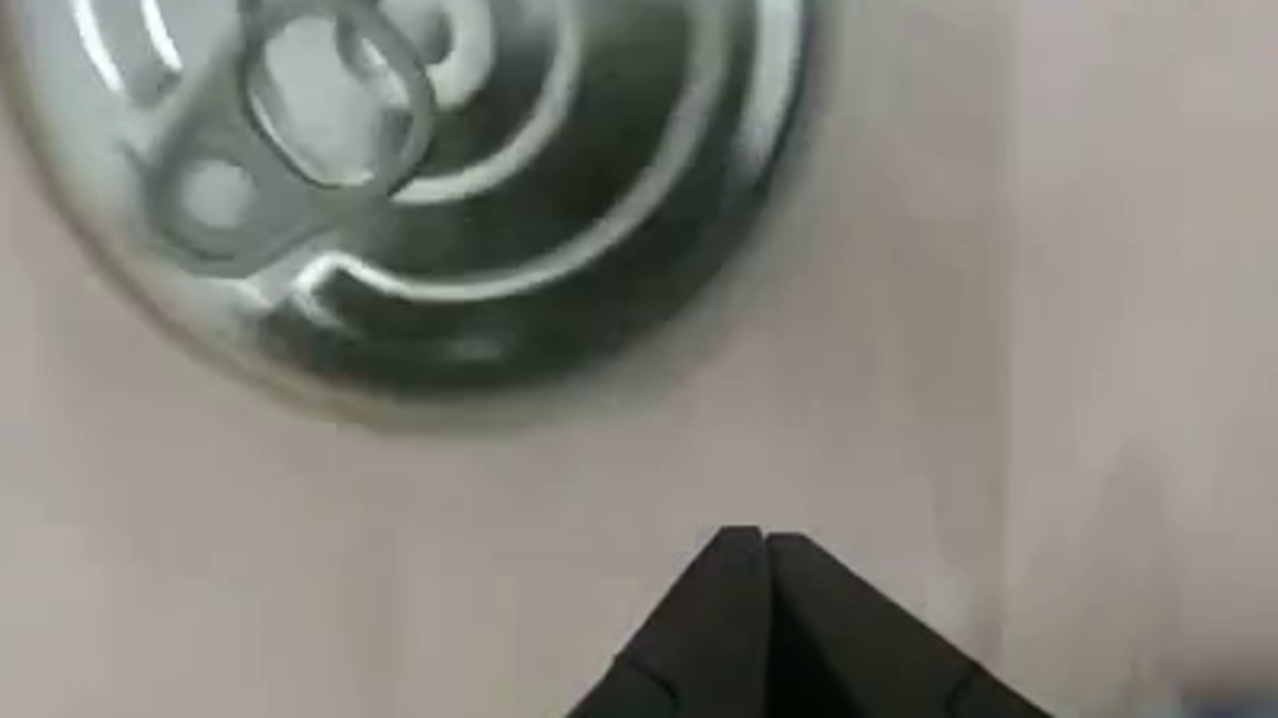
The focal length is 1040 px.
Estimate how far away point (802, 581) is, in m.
0.089
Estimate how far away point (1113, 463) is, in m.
0.150
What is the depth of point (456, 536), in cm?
15.3
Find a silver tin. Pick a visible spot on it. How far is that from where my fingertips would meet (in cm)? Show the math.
Where the fingertips would meet: at (777, 569), depth ≈ 10.9 cm
Silver tin: at (408, 20), depth ≈ 13.3 cm
Forward = object depth - fingertip depth = 13.3 - 10.9 = 2.4 cm
Right of the fingertips ≈ -4.5 cm
Down from the fingertips ≈ -6.7 cm
Straight-line distance = sqrt(forward^2 + right^2 + down^2) = sqrt(2.4^2 + (-4.5)^2 + (-6.7)^2) = 8.4 cm
